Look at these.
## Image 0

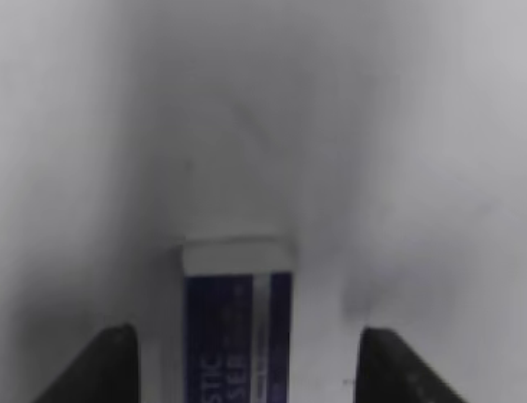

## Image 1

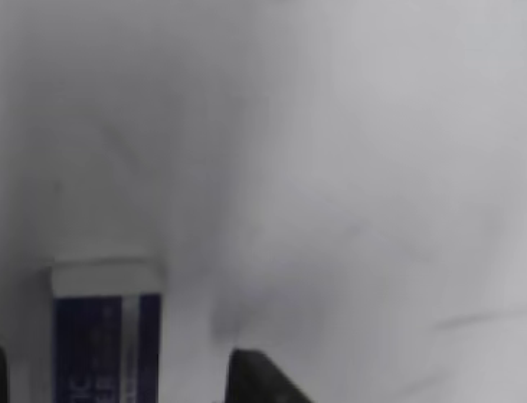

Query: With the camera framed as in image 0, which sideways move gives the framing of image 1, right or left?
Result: right
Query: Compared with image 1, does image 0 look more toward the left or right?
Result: left
